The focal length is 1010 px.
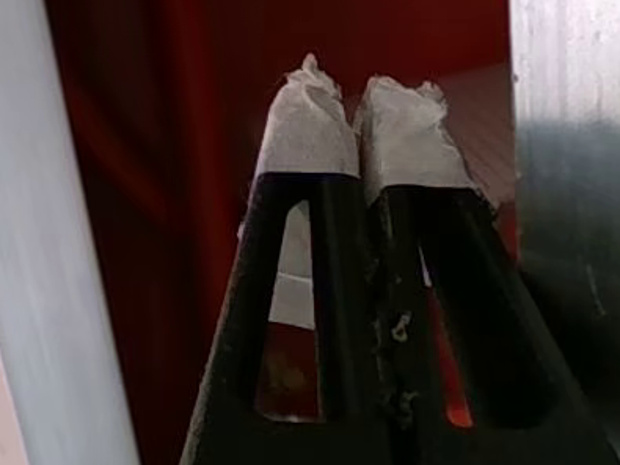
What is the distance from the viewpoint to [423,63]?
1.635 feet

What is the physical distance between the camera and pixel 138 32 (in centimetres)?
43.2

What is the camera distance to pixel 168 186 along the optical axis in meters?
0.46

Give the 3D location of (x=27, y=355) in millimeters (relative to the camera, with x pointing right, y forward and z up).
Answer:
(-93, 337, -40)

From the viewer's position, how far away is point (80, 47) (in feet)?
1.39

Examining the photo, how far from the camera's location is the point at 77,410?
1.167ft

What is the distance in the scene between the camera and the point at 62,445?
354 millimetres

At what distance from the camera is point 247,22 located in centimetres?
47.1

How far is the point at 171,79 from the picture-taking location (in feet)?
1.46

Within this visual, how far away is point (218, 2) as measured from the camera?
46.2 centimetres

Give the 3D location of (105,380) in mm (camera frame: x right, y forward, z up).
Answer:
(-72, 364, -52)
